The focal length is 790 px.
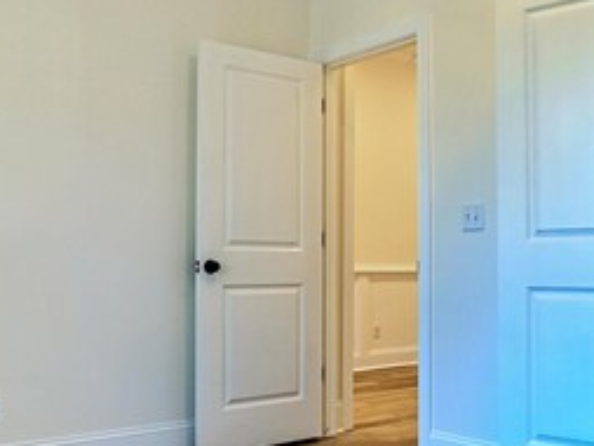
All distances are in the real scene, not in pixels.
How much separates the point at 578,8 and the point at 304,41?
180 cm

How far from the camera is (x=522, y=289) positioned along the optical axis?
2.94 m

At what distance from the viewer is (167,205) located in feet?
12.5

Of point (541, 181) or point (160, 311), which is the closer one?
point (541, 181)

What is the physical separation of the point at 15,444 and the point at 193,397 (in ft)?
2.65

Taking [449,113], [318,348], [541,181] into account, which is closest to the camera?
[541,181]

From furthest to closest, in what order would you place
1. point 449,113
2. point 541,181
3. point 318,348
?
point 318,348
point 449,113
point 541,181

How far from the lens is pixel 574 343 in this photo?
9.09 ft

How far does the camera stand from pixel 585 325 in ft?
8.98

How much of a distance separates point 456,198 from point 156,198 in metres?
1.40

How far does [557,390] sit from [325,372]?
157 centimetres

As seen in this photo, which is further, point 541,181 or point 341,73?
point 341,73

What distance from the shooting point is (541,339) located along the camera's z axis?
2876 mm

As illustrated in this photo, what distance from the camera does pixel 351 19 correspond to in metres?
4.04

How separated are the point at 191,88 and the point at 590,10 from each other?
193 cm

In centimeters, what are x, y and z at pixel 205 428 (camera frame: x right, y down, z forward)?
(-42, 96, 370)

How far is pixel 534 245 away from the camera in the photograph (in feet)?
9.56

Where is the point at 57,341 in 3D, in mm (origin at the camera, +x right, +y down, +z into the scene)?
(-1015, 511, 3468)

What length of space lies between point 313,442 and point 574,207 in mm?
1948

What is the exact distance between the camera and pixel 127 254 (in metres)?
3.68

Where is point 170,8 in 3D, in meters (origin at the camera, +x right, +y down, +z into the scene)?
(-0.59, -1.03, 3.85)

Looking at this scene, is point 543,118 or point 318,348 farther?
point 318,348

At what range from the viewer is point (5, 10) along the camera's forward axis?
11.2ft
